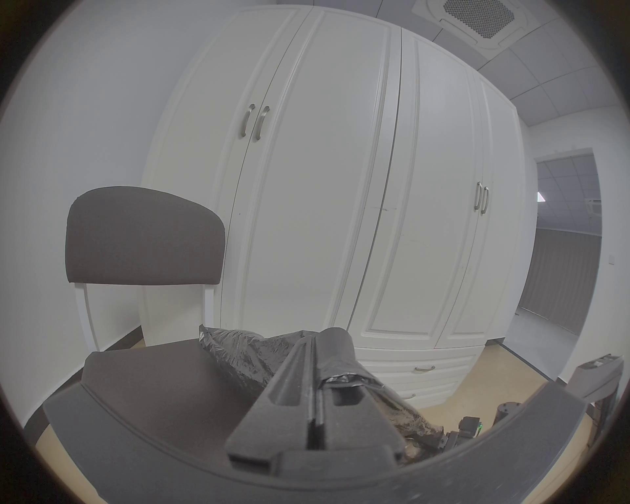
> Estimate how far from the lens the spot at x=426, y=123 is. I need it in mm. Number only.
401
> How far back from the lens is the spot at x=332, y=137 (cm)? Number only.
40.8
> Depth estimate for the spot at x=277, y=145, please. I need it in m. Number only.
0.408
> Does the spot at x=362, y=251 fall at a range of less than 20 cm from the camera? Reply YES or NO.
NO.
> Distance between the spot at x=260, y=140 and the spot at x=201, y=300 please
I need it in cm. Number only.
50.8
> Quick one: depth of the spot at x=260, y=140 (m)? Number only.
0.403
